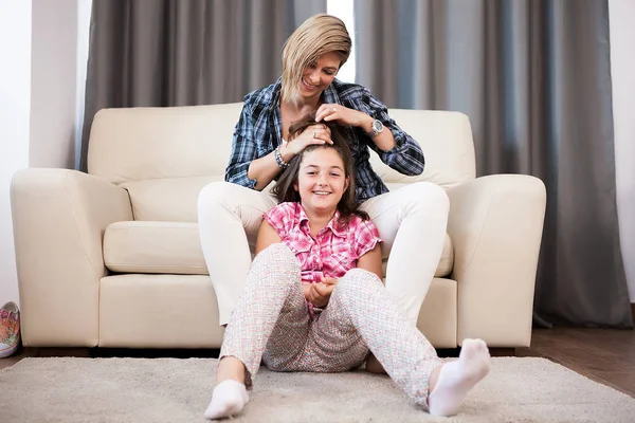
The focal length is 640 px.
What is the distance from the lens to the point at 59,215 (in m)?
1.75

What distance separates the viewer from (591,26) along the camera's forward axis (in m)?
2.77

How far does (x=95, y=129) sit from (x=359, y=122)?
1.22 m

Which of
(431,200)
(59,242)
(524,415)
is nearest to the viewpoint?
(524,415)

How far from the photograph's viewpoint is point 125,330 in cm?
178

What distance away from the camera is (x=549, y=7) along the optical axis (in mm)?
2801

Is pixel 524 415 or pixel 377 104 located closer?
pixel 524 415

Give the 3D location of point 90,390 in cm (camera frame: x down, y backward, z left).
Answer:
(35, -126, 45)

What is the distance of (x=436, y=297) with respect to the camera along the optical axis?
179 centimetres

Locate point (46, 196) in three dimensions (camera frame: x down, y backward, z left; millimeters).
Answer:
(-42, -1742, 739)

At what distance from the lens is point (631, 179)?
9.41 feet

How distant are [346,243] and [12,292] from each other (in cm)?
123

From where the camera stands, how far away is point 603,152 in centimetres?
274

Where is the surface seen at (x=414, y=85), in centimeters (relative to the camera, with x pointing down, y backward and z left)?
(-54, -275, -42)

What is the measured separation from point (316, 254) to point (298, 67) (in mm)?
509

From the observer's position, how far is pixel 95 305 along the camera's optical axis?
1774 mm

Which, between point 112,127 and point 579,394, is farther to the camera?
point 112,127

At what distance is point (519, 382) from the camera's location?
1.40 meters

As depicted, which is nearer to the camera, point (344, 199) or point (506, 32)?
point (344, 199)

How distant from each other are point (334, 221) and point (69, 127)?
144cm

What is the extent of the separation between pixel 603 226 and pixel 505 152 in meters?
0.52

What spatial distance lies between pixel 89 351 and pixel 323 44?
1.09 metres

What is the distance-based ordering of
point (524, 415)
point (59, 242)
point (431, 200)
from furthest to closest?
point (59, 242) > point (431, 200) > point (524, 415)
